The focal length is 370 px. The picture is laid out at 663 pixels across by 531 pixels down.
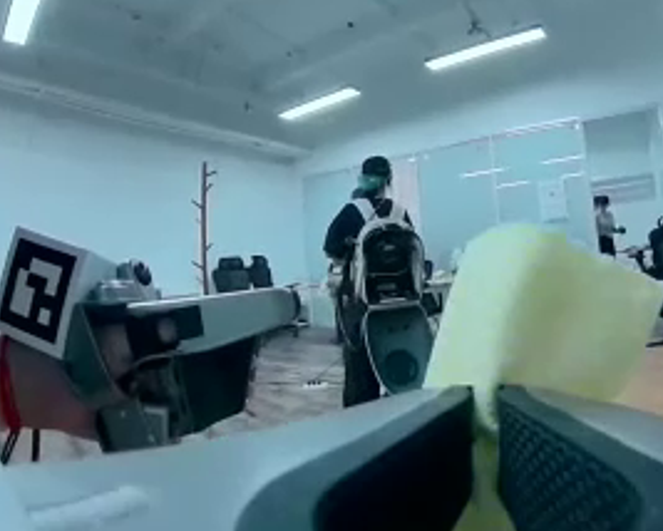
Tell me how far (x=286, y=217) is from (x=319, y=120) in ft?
5.083

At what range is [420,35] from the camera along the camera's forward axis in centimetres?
383.9

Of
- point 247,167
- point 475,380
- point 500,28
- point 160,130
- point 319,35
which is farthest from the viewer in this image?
point 247,167

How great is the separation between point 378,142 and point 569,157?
2.600 metres

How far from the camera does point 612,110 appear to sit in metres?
2.910

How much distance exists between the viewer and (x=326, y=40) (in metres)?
4.351

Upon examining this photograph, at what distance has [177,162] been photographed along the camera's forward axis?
4977mm

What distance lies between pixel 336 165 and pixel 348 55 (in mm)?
1626

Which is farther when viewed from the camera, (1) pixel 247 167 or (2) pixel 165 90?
(1) pixel 247 167

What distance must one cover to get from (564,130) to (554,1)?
147.2 centimetres

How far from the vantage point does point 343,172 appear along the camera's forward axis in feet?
17.707

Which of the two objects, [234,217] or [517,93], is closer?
[517,93]

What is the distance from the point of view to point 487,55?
3.777 metres

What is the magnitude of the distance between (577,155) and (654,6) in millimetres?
1939

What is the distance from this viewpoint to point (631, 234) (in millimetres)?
3294

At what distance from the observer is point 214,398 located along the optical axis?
0.257 metres

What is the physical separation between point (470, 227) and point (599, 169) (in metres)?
1.673

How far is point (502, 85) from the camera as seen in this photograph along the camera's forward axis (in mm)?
3728

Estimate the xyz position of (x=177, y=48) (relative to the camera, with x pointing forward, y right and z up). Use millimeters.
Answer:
(4546, -2139, 2605)

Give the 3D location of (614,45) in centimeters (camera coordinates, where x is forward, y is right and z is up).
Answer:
(275.0, 285.0, 235.2)

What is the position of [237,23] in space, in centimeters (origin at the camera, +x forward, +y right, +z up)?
(403.4, -127.2, 267.8)

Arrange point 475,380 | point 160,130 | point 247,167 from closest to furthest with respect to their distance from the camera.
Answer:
point 475,380 < point 160,130 < point 247,167

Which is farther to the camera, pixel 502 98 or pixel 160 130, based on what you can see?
pixel 160 130
